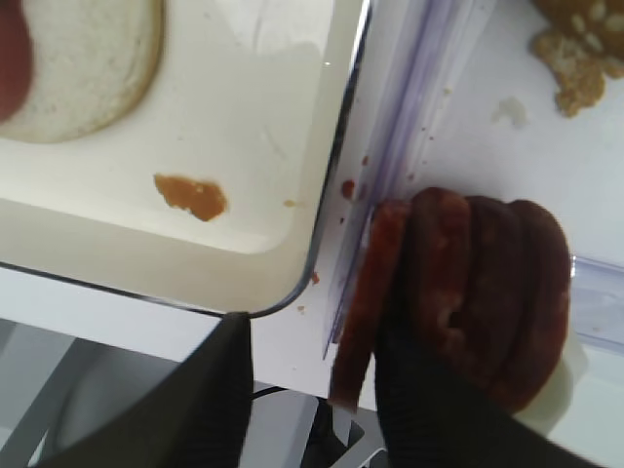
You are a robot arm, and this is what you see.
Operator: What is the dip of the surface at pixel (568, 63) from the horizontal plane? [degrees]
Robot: Approx. 2 degrees
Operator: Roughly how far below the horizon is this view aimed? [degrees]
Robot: Approx. 56 degrees
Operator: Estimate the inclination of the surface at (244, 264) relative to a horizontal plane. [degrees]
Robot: Approx. 71 degrees
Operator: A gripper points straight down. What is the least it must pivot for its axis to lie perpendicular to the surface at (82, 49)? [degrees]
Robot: Approx. 4 degrees
